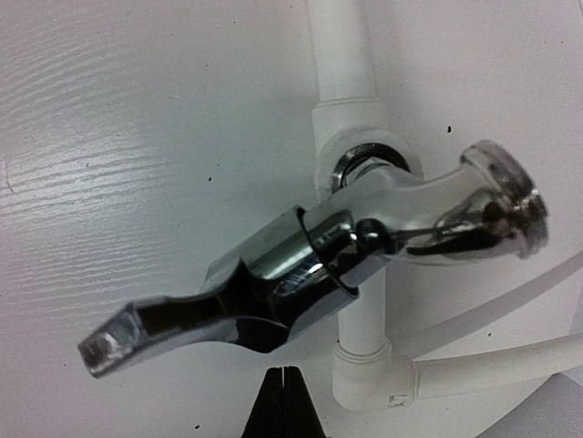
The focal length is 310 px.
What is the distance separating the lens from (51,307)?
0.129 meters

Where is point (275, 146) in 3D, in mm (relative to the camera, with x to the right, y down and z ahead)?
(-4, -34, 145)

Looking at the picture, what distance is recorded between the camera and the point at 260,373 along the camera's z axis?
170 mm

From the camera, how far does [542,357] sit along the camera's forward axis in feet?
0.465

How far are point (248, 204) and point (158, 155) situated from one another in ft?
0.156

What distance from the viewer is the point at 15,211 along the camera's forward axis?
0.115m

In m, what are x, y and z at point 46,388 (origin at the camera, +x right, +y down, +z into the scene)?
(-0.147, 0.104, 0.135)

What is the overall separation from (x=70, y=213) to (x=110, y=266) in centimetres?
3.2

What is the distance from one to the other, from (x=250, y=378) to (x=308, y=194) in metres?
0.111

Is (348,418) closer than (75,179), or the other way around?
(75,179)

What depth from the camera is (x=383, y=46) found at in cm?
14.9

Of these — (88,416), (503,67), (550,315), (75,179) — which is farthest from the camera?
(550,315)

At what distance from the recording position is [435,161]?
172 mm

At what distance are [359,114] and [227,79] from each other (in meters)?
0.062

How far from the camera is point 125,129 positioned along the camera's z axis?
0.125 meters

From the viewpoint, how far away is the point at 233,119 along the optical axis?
0.137 metres

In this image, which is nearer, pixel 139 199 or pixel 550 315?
pixel 139 199
